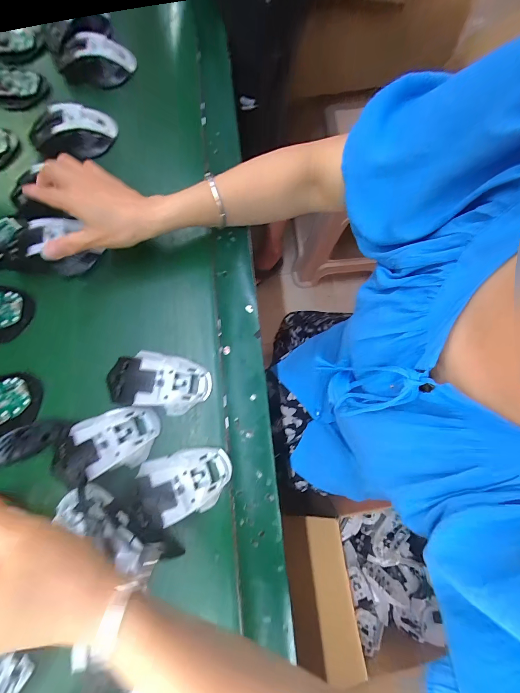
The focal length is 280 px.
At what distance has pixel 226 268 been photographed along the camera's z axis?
0.38 metres

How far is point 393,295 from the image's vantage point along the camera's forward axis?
0.830ft

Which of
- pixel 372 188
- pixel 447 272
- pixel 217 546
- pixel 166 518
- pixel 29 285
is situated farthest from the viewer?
pixel 29 285

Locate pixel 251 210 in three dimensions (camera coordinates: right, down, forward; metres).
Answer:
(-0.010, -0.174, 0.362)

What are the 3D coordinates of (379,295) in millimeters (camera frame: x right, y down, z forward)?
(115, -49, 274)

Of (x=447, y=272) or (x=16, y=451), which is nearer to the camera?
(x=447, y=272)

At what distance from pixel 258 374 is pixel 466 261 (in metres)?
0.23

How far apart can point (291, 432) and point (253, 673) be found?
32.2cm

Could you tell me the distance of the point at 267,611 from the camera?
0.30m

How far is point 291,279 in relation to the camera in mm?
1224

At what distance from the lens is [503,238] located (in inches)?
6.81

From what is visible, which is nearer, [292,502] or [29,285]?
[29,285]

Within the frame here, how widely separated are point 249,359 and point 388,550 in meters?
0.70

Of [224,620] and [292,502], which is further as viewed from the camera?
[292,502]

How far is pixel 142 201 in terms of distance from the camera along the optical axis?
32.1 cm

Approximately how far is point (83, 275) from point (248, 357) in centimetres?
24.5

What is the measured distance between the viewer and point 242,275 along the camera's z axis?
1.241 ft

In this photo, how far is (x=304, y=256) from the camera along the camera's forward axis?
1.15 meters

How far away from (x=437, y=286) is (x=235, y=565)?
34.3 cm

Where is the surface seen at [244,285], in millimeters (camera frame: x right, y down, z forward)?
(-21, -81, 377)

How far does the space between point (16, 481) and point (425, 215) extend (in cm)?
49.5

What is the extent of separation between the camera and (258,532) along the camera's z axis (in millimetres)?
314

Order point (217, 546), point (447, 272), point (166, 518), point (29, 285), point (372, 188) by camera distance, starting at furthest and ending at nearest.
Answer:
point (29, 285) > point (217, 546) > point (166, 518) > point (372, 188) > point (447, 272)
